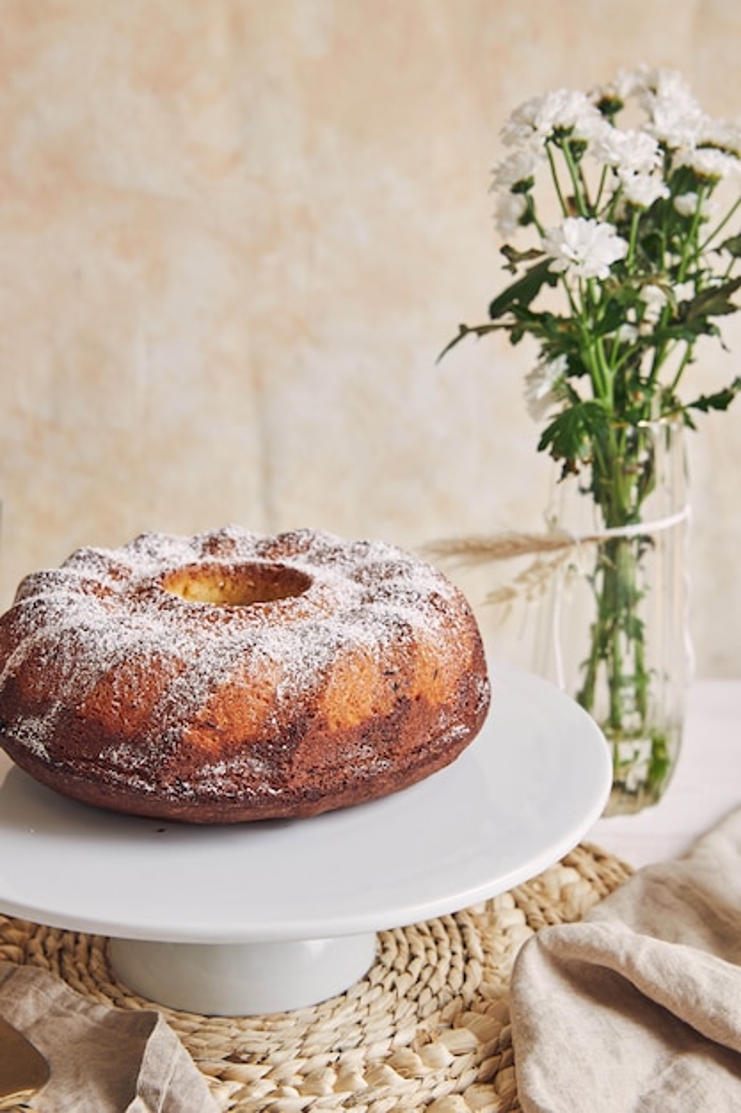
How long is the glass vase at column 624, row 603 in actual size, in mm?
It's about 213mm long.

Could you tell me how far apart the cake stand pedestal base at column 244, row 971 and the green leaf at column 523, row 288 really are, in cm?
approx 38.8cm

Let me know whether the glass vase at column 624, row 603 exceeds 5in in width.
No.

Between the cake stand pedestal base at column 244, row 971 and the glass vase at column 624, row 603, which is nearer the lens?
The cake stand pedestal base is nearer the lens.

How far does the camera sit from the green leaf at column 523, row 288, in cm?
The camera is 113.4cm from the green leaf at column 523, row 288.

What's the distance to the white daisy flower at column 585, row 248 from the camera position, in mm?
Around 1088mm.

